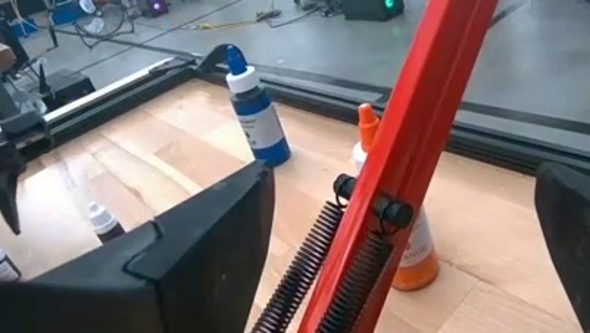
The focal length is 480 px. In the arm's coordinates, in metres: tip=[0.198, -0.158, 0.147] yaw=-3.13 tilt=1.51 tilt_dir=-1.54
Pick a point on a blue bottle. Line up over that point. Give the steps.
Blue bottle: pixel (250, 99)
Spot straight below the gripper: below the picture
Offset right in the picture: about -0.137 m
Offset up in the picture: about 0.304 m
Picture right, in the arm's axes = (cos(yaw), sin(yaw)) = (cos(-3.13), sin(-3.13)) = (-1.000, -0.012)
Picture up, in the arm's axes = (-sin(yaw), cos(yaw)) = (0.012, -1.000)
Move = offset right * picture right + offset up * picture up = -0.137 * (-1.000, -0.012) + 0.304 * (0.012, -1.000) = (0.141, -0.302) m
New position = tip + move = (0.198, -0.158) + (0.141, -0.302) = (0.339, -0.460) m
Length of the move = sqrt(0.141^2 + (-0.302)^2) = 0.333 m
Lined up before the move (within 0.02 m)? 0.333 >= 0.02, so no
